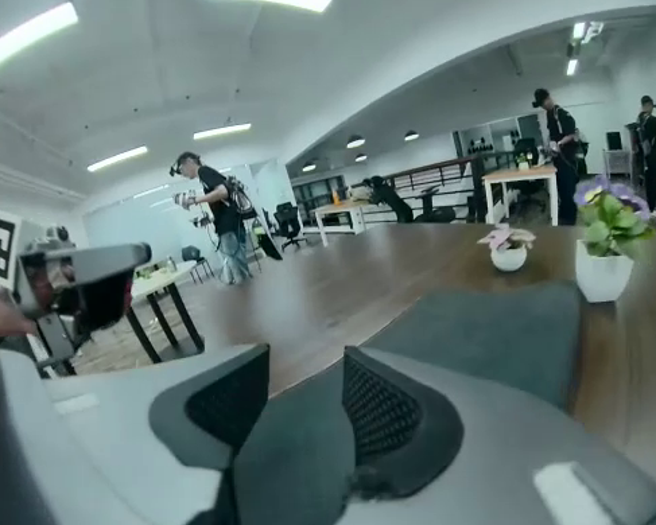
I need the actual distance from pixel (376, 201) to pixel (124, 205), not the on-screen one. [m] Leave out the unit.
4.9
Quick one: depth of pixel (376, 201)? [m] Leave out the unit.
2.2
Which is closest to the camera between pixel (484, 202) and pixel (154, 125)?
pixel (484, 202)
